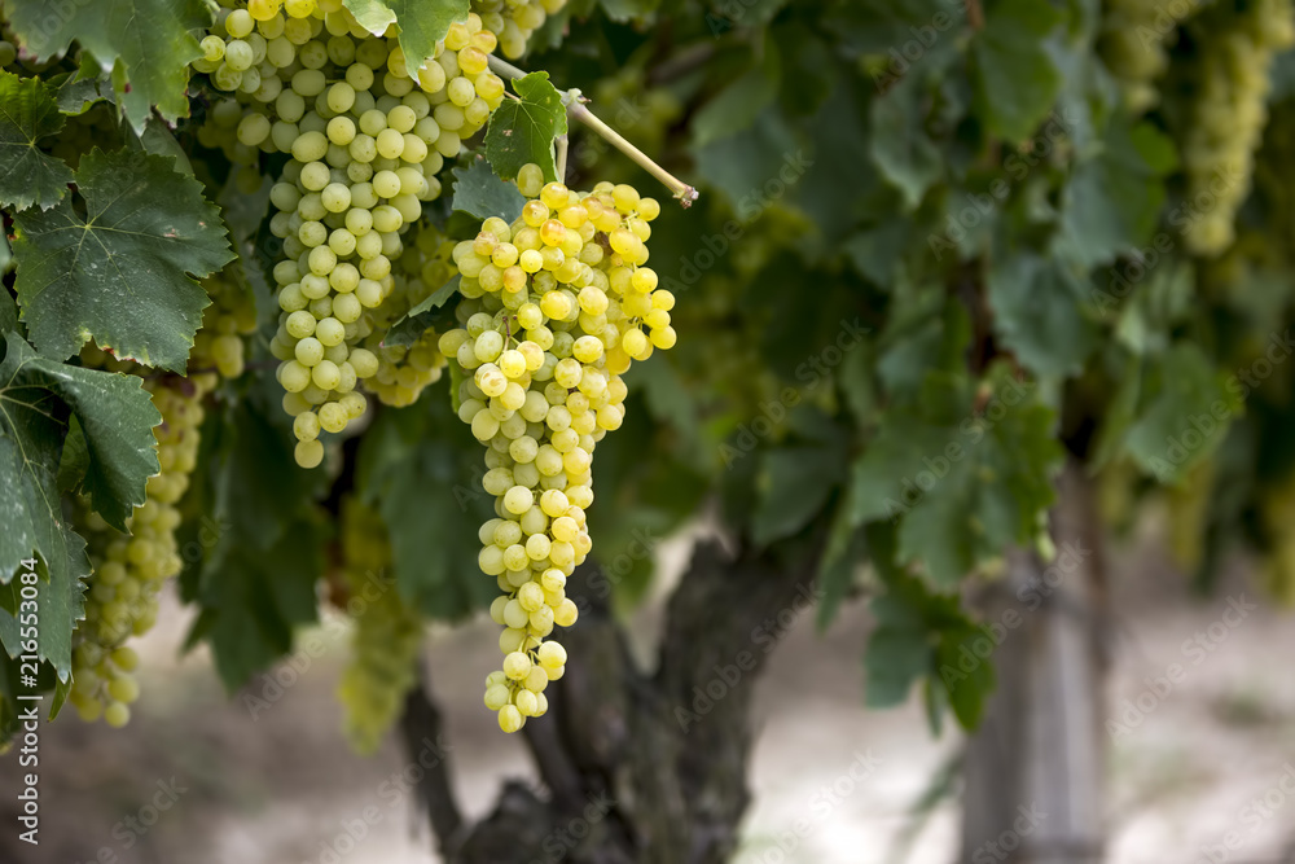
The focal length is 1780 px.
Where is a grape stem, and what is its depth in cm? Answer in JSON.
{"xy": [606, 132], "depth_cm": 71.1}
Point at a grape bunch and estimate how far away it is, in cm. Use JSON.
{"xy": [549, 398], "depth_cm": 70.7}
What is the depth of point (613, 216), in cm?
70.9
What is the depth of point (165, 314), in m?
0.715
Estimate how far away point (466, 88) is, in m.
0.721
